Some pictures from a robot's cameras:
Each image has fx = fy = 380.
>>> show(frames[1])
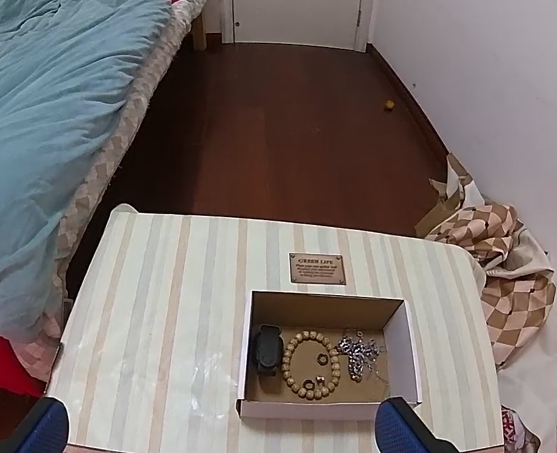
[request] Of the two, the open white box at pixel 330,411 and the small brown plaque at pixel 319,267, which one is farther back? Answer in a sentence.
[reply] From the camera's viewpoint, the farther of the open white box at pixel 330,411 and the small brown plaque at pixel 319,267 is the small brown plaque.
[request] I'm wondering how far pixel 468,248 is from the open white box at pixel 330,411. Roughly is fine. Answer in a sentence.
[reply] Taking depth into account, the open white box at pixel 330,411 and pixel 468,248 are 684 millimeters apart.
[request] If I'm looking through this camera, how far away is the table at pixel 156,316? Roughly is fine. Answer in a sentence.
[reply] The table at pixel 156,316 sits 432 millimeters from the camera.
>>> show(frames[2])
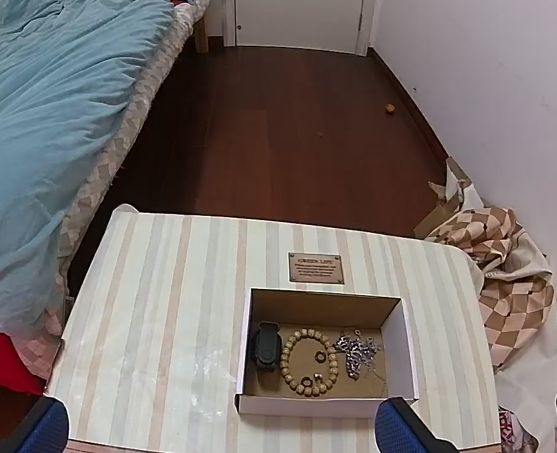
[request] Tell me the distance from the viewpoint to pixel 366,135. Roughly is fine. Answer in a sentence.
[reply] The estimated depth of pixel 366,135 from the camera is 1625 millimeters.
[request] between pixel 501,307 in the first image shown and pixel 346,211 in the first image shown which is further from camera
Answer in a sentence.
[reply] Ranking pixel 501,307 in the first image shown and pixel 346,211 in the first image shown by depth, the farther comes out as pixel 346,211 in the first image shown.
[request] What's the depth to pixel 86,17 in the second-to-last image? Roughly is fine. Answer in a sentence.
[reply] The depth of pixel 86,17 in the second-to-last image is 944 millimeters.
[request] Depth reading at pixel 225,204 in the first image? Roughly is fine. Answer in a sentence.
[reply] The distance from the camera to pixel 225,204 in the first image comes out to 1217 millimeters.
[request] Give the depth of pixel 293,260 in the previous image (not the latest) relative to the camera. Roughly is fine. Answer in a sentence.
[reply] The image puts pixel 293,260 in the previous image (not the latest) at a depth of 509 millimeters.
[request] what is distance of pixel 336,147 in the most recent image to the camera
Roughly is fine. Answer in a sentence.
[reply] Looking through the camera, pixel 336,147 in the most recent image is about 1521 millimeters away.
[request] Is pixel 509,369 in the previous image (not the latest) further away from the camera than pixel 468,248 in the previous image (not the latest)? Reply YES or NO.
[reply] NO
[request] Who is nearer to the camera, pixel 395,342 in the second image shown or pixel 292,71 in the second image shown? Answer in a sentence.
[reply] Checking pixel 395,342 in the second image shown against pixel 292,71 in the second image shown, the one with less depth is pixel 395,342 in the second image shown.
